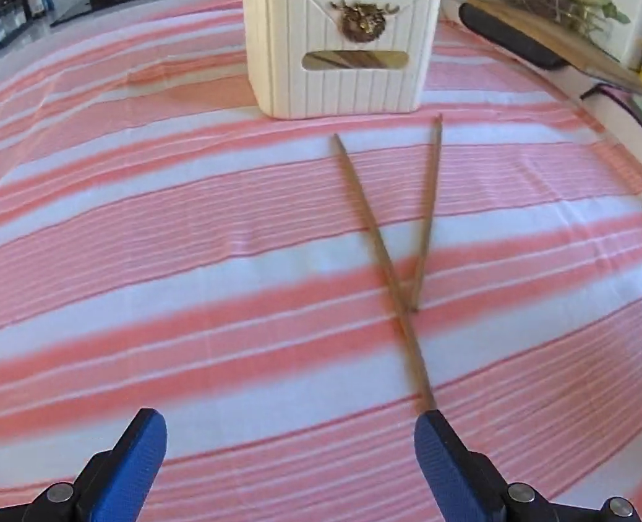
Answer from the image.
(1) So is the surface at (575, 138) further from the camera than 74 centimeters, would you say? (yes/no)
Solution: No
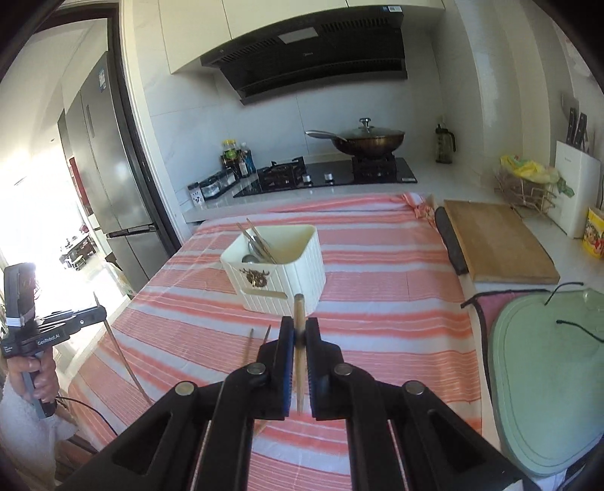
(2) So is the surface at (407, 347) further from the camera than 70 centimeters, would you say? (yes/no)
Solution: No
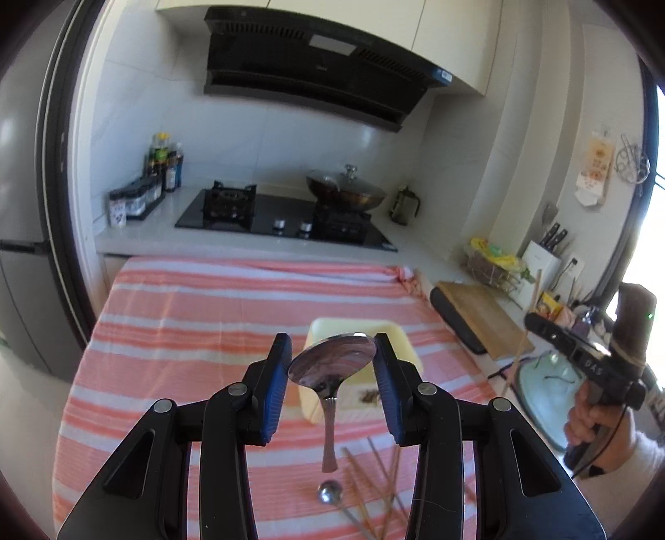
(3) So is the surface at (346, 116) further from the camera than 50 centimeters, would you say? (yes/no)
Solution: Yes
